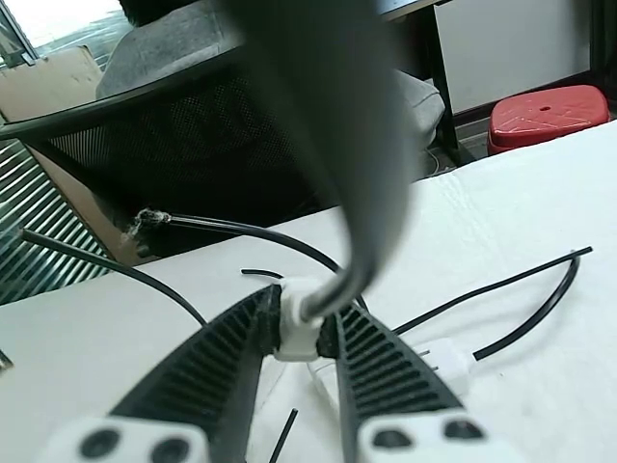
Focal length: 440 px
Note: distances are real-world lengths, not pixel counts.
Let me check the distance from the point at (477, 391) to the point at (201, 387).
Close to 20.1cm.
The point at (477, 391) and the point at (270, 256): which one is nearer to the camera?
That's the point at (477, 391).
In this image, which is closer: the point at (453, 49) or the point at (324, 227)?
The point at (324, 227), by the look of it.
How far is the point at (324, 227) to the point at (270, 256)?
Around 6.0cm.
